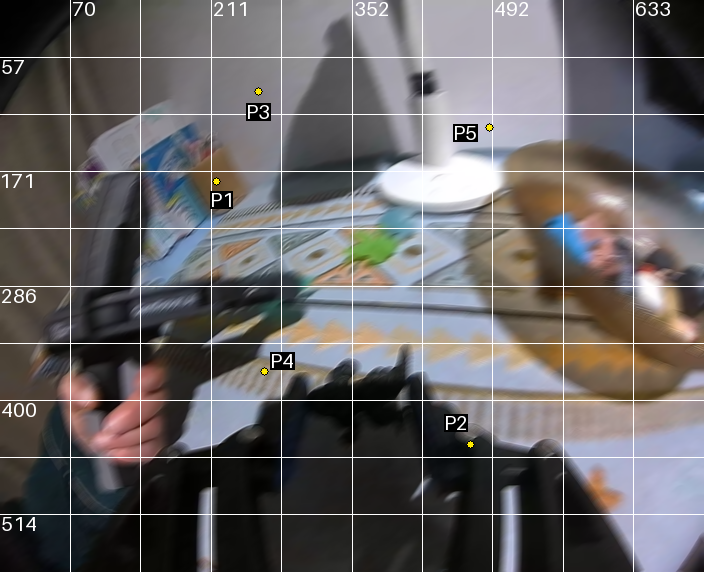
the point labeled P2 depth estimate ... 2.7 inches.
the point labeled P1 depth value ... 16.8 inches.
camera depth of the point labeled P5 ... 11.5 inches.
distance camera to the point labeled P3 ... 13.0 inches.
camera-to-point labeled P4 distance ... 7.7 inches.
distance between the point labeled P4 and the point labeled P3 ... 17.9 inches.
